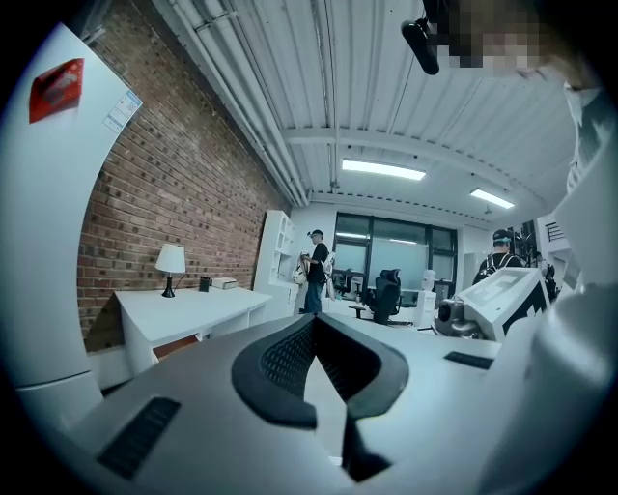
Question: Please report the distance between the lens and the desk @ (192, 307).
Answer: Maybe 0.73m.

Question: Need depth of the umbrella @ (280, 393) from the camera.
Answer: I can't see the umbrella here.

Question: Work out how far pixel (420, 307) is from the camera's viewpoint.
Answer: The depth is 2.63m.

